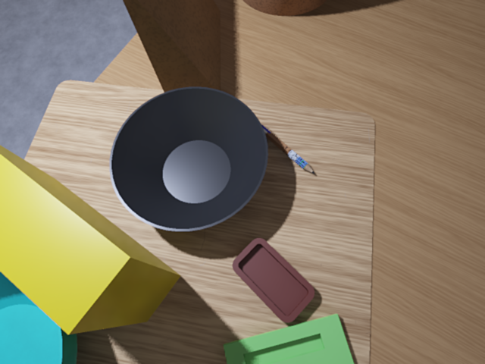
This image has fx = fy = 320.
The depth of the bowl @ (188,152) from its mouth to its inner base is 49 mm.
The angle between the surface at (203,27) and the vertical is 22°.
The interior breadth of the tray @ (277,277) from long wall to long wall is 34 mm.
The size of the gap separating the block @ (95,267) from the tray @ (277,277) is 58 mm.
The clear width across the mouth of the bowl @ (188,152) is 167 mm.
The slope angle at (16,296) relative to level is 38°.
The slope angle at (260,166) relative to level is 52°.
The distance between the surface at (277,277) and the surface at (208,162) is 157 mm.
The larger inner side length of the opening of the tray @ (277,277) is 72 mm.
